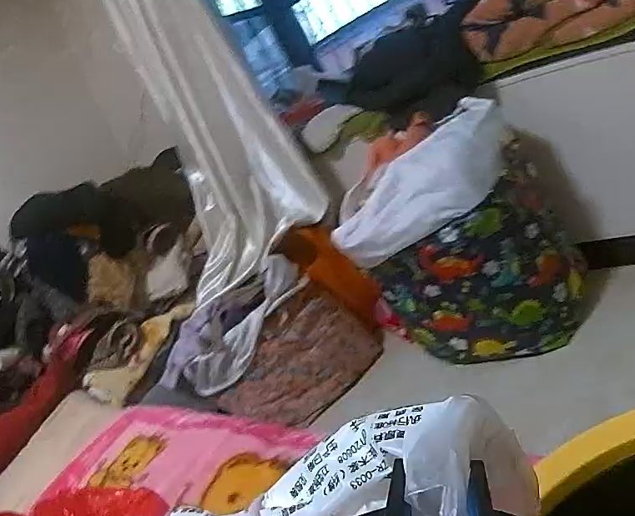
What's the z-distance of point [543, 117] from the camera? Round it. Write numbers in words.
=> One hundred twenty-eight centimetres
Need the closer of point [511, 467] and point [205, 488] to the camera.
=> Point [511, 467]
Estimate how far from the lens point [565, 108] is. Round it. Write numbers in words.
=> One hundred twenty-two centimetres
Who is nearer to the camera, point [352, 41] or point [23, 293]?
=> Point [23, 293]
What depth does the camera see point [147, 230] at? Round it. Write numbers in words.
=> One hundred eighty-five centimetres
